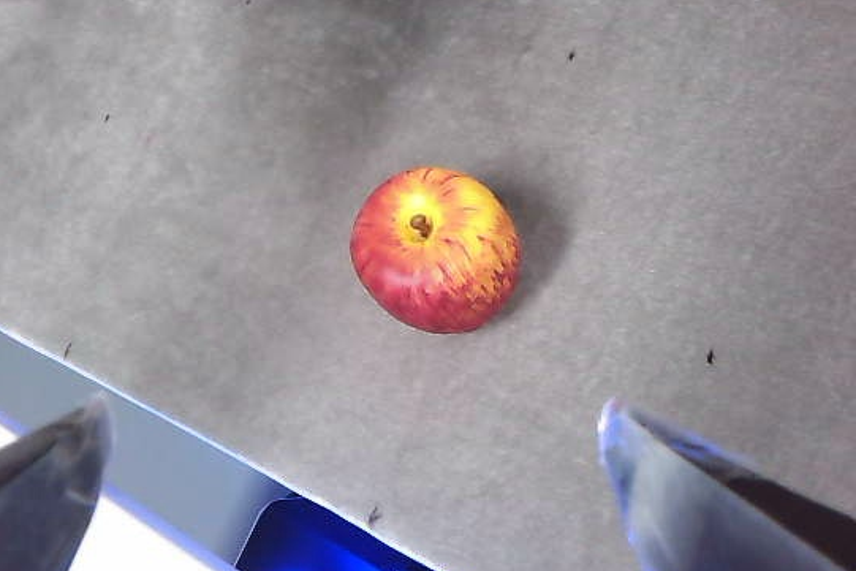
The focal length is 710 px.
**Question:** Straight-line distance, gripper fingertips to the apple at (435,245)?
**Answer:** 17 cm.

